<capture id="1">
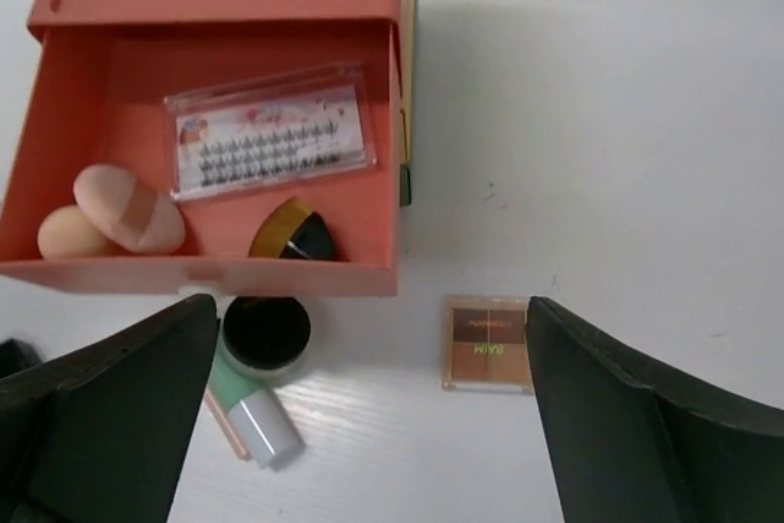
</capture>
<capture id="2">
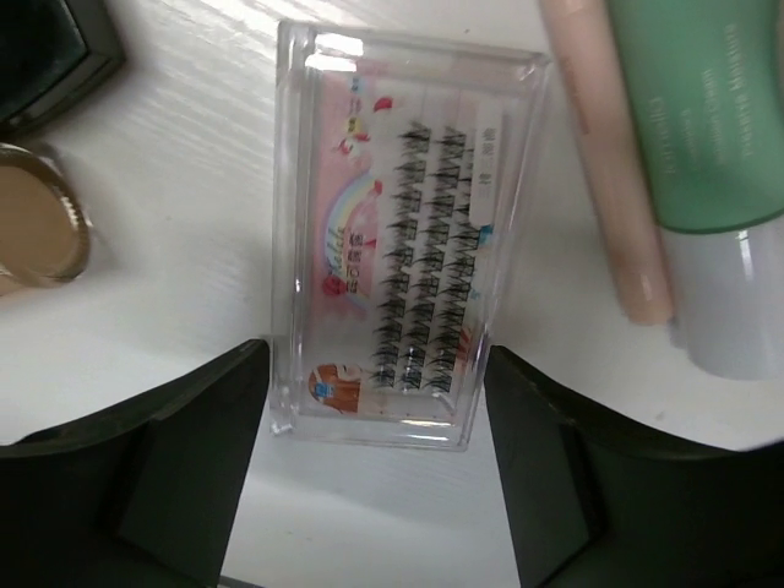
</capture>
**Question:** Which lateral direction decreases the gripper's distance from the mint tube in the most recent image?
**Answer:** right

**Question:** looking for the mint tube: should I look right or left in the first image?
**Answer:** left

